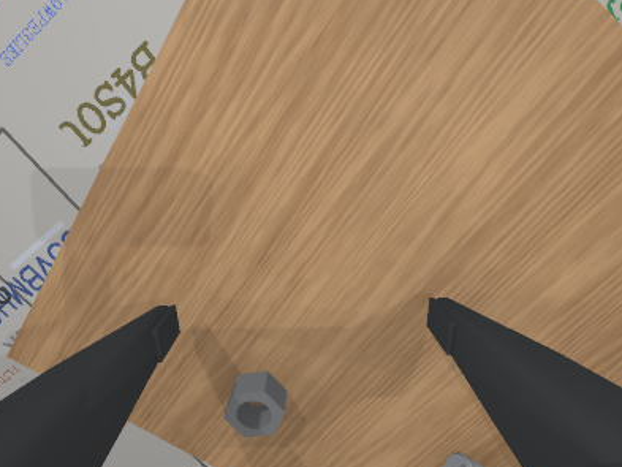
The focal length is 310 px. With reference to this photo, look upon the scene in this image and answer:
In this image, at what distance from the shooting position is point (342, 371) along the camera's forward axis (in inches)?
6.09

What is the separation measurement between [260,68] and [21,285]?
0.478ft

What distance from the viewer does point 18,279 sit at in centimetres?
13.8

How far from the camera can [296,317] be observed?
146 mm

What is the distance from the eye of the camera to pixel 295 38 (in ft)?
0.37

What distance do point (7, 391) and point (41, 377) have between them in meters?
0.13

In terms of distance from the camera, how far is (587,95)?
0.397 feet

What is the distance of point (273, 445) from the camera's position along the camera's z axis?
0.552 ft

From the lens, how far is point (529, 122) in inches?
4.85

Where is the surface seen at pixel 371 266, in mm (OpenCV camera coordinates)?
(26, 15, 139)

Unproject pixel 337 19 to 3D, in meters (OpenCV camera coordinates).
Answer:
(0.009, -0.075, 0.112)

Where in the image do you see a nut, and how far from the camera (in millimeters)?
(250,413), 155 millimeters

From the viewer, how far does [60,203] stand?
0.13 metres

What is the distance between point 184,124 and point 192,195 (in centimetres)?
2.8

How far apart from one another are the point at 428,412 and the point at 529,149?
0.429 ft
